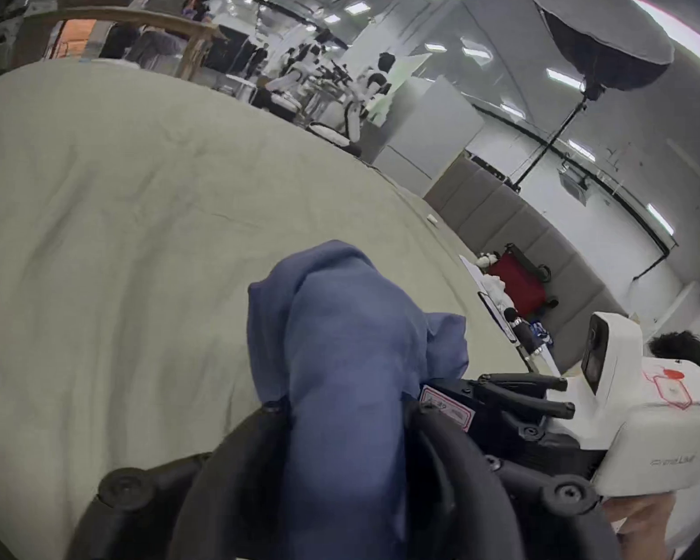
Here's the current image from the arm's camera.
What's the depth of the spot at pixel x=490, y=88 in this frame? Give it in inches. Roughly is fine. 232 in
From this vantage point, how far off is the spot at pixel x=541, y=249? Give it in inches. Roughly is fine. 32 in
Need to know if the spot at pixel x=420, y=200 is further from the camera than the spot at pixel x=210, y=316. yes
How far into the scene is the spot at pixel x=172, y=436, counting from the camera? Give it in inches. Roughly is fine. 3 in
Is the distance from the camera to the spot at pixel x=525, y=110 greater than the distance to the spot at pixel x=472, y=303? yes
